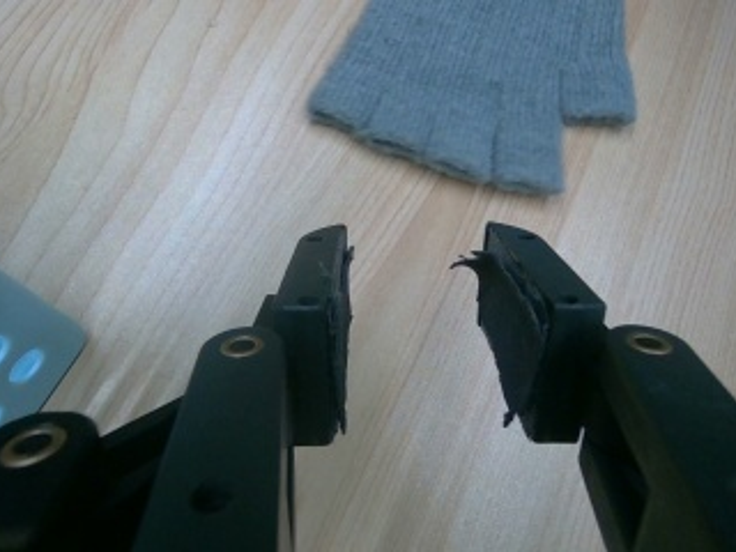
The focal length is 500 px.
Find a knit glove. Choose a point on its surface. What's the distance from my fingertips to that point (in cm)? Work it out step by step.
Where the fingertips would meet: at (424, 309), depth ≈ 11.4 cm
Knit glove: at (454, 83), depth ≈ 19.1 cm
Ahead = object depth − fingertip depth = 19.1 − 11.4 = 7.7 cm
Right of the fingertips ≈ 1.8 cm
Down from the fingertips ≈ -8.1 cm
Distance = √(ahead² + right² + down²) = √(7.7² + 1.8² + (-8.1)²) = 11.3 cm
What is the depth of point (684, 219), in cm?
18.1
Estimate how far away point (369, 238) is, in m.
0.165
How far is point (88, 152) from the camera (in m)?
0.167
